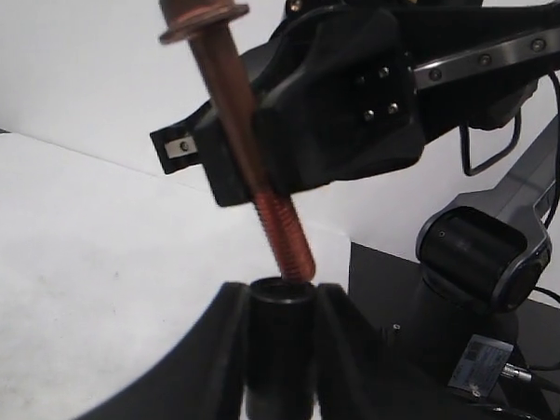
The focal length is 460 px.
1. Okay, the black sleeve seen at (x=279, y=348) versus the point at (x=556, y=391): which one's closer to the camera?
the black sleeve seen at (x=279, y=348)
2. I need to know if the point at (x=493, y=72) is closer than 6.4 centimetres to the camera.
no
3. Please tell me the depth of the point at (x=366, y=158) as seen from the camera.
12.7 centimetres
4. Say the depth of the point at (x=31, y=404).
31.6 centimetres
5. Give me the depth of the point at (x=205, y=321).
9.4 centimetres
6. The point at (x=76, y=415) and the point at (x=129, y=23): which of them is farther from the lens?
the point at (x=129, y=23)
